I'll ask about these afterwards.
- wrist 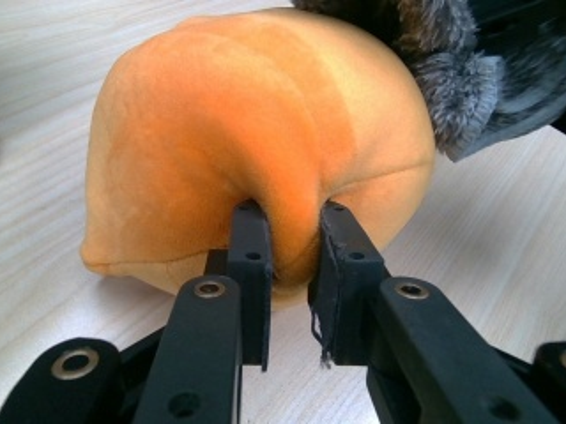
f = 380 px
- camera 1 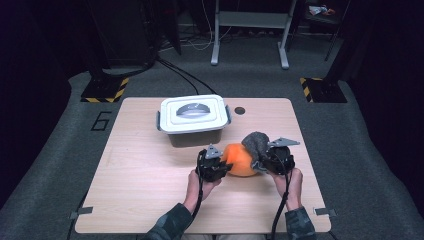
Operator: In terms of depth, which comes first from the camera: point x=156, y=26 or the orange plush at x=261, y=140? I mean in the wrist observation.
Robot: The orange plush at x=261, y=140.
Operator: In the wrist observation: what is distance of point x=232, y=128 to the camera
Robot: 0.083m.
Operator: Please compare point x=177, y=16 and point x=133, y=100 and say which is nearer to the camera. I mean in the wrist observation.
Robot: Point x=133, y=100.
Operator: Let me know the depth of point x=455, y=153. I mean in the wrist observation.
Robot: 0.144m.
